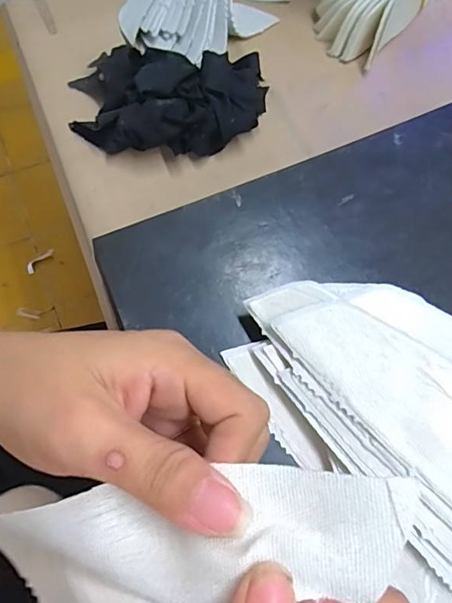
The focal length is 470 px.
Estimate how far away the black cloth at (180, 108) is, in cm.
35.5
